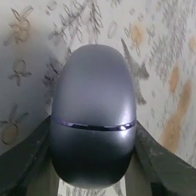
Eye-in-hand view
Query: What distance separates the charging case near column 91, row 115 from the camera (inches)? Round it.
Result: 4 inches from the camera.
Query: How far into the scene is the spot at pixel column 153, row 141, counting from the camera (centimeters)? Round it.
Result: It's 11 centimeters away.
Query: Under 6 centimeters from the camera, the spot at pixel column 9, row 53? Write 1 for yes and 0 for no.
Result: 0
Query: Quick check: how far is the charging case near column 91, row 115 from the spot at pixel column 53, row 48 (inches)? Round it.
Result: It comes to 2 inches.
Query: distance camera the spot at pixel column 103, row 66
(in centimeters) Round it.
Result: Around 10 centimeters.
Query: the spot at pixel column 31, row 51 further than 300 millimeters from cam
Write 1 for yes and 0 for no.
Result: 0
